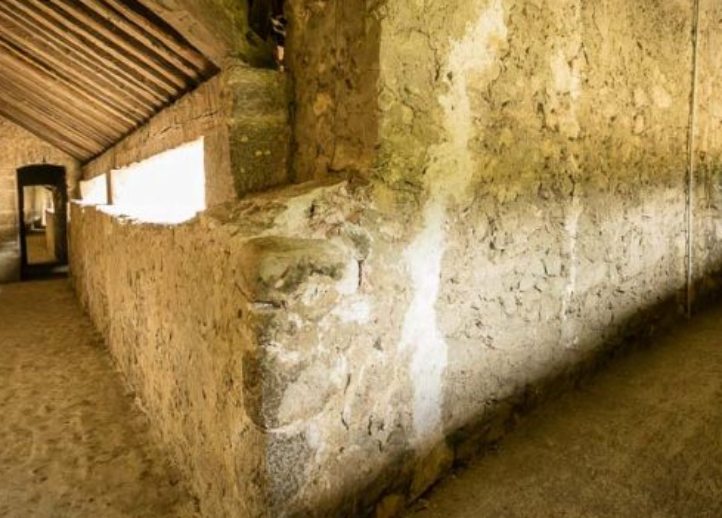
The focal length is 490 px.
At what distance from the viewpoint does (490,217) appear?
233cm

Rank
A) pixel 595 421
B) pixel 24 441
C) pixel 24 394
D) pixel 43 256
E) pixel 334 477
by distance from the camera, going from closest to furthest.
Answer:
pixel 334 477 → pixel 595 421 → pixel 24 441 → pixel 24 394 → pixel 43 256

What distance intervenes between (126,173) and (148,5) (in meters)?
4.67

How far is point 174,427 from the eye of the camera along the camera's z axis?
9.94 feet

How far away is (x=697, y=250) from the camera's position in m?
3.74

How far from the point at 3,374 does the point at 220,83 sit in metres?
4.18

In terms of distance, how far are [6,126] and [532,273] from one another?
11150 mm

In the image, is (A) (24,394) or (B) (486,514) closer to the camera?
(B) (486,514)

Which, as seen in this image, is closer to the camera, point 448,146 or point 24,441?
point 448,146

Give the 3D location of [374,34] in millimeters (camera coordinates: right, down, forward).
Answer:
(63, -903, 1920)

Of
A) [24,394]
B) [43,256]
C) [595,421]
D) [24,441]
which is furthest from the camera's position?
[43,256]

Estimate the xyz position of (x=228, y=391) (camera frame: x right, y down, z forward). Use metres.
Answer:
(-0.48, 0.50, 2.03)

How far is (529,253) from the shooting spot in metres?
2.52

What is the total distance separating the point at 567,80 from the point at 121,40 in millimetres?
3007

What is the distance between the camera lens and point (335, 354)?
1.90 m

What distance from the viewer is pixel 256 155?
2569 mm

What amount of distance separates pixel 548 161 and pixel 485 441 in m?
1.50

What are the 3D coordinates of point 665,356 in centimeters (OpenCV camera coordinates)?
(210, 67, 316)

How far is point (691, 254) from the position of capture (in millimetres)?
3674

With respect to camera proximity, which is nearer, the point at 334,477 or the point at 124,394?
the point at 334,477

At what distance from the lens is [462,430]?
238 centimetres

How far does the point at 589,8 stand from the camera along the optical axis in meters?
2.59

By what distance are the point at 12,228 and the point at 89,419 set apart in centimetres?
836
